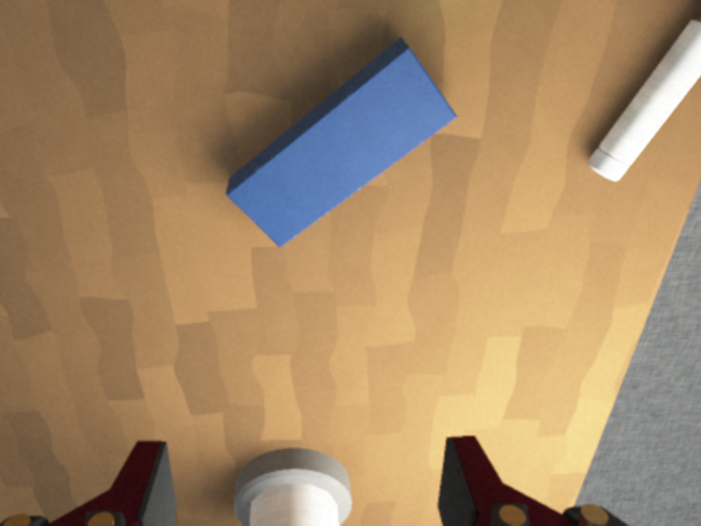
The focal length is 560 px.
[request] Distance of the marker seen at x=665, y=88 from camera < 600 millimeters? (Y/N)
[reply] Y.
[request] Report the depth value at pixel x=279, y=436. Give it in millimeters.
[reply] 411 millimeters.
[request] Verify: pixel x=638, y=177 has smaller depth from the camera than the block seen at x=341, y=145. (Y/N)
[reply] N.
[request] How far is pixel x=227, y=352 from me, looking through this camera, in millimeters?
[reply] 363 millimeters.
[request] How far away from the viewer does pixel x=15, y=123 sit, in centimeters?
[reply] 27.0 centimeters.
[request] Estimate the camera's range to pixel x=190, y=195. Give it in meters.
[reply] 0.301 meters.
